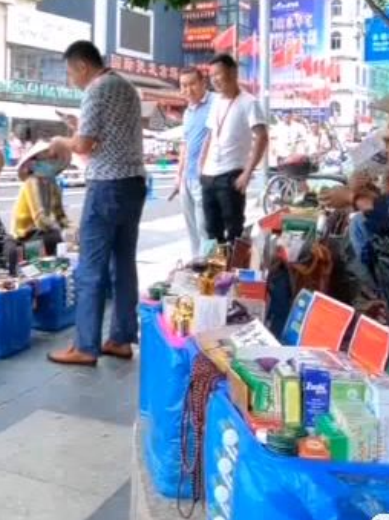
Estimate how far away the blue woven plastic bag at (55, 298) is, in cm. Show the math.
Endpoints: (52, 273), (52, 333)
Real size ≈ 40.4 cm
Size in the image = 333 - 273 = 60 px
Focal length ≈ 800 px
Depth = focal length · real size / size in the image = 800 · 40.4 / 60 = 538.7 cm
